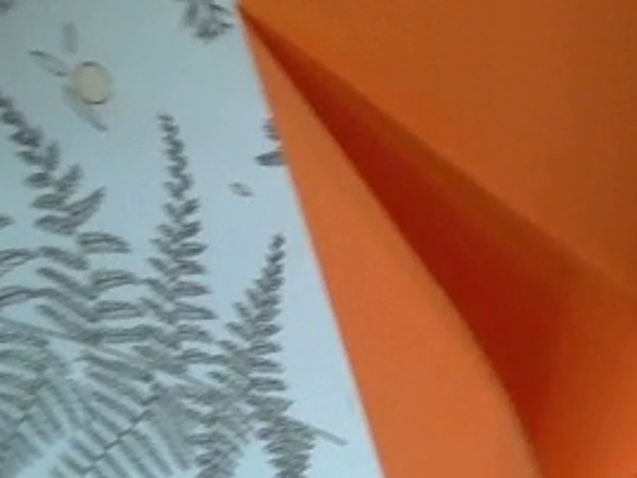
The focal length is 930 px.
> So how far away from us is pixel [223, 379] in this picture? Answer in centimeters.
17.4 centimetres
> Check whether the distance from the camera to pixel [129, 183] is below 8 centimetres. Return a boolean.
false
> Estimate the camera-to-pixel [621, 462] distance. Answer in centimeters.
12.5 centimetres
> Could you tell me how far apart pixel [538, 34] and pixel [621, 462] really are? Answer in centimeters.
6.0 centimetres
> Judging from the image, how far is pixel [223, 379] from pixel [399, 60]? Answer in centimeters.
7.1 centimetres
